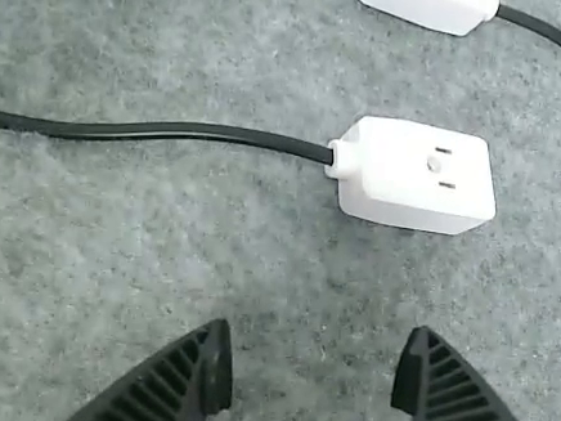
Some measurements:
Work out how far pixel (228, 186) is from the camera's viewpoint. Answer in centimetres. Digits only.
17.8
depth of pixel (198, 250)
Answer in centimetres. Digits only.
16.8
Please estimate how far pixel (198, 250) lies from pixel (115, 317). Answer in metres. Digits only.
0.030
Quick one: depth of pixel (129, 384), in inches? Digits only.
4.0
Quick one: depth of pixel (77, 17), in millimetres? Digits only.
178
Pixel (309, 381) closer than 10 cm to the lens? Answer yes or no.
No
